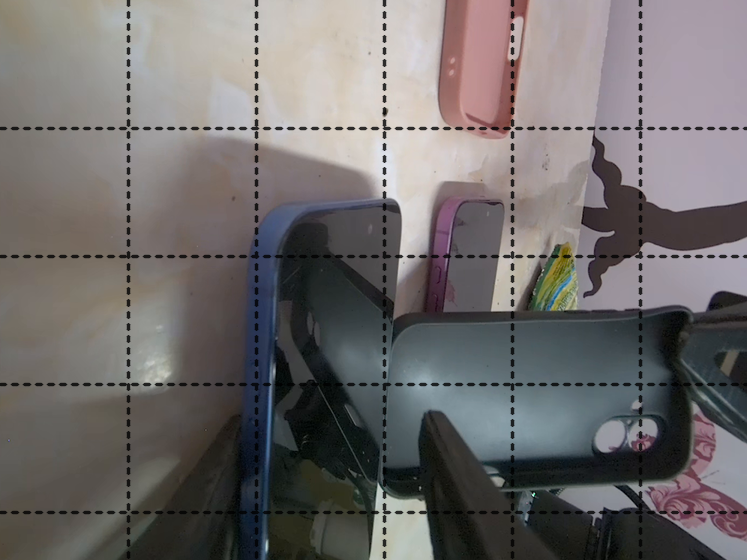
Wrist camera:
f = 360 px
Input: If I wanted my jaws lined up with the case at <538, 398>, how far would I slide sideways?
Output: right by 0.096 m
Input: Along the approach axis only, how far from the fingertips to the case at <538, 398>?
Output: 0.054 m
